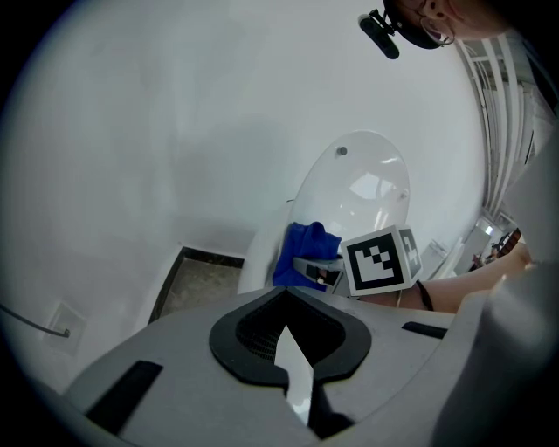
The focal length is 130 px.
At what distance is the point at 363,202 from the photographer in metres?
0.311

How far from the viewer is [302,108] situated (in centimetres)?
39.5

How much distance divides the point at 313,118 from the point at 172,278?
0.988m

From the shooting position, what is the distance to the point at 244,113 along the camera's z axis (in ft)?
1.260

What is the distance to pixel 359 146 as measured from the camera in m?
0.235

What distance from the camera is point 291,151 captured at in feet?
1.577

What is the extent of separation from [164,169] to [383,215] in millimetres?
765

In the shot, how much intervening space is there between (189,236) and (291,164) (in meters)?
0.620

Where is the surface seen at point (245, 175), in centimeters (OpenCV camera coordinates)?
(-14.4, -19.4, 50.9)

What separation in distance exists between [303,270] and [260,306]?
6.11 inches

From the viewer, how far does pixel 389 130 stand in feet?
1.483

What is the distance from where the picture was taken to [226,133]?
1.355 ft

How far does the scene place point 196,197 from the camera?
0.525 metres

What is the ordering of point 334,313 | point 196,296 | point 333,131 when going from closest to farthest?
point 334,313 → point 333,131 → point 196,296

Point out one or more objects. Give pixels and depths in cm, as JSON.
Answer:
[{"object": "cloth", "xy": [301, 253], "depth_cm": 23.3}, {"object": "lid", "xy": [367, 189], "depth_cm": 29.5}]

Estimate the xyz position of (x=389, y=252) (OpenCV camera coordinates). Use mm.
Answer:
(105, 29, 106)

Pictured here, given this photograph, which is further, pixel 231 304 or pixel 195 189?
pixel 195 189

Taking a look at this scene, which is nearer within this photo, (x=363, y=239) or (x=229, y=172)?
(x=363, y=239)
